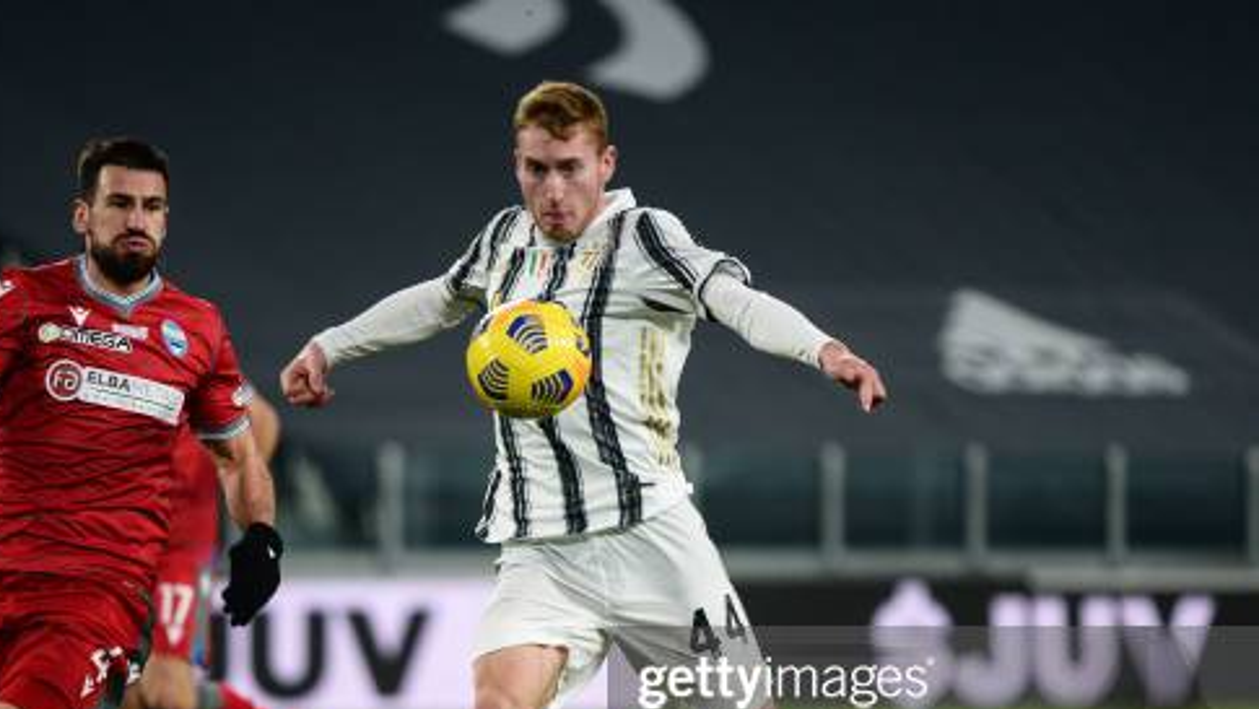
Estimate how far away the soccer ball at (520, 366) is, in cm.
1264.1
